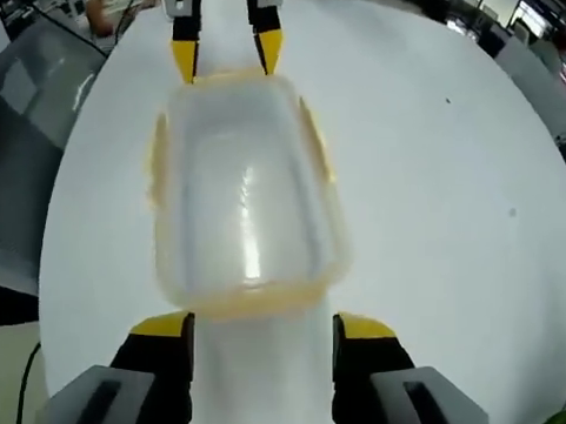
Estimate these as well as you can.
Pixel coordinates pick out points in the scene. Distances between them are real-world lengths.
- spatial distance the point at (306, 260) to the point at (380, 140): 0.165 metres
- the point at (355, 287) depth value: 0.196 metres
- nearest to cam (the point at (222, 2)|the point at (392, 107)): the point at (392, 107)
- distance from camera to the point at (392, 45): 0.392 metres
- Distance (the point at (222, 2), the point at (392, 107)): 0.483 metres
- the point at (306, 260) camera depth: 0.202 metres
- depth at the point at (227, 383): 0.156 metres
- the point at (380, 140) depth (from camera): 0.265 metres
